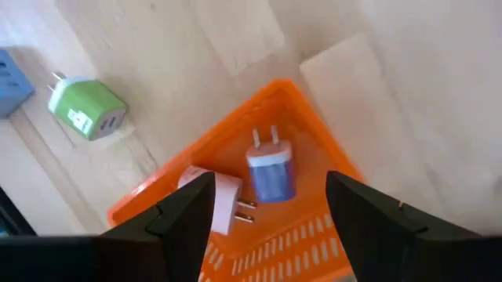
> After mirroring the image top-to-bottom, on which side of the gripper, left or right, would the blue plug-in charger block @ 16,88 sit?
left
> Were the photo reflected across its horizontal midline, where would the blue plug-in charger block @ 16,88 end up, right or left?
left
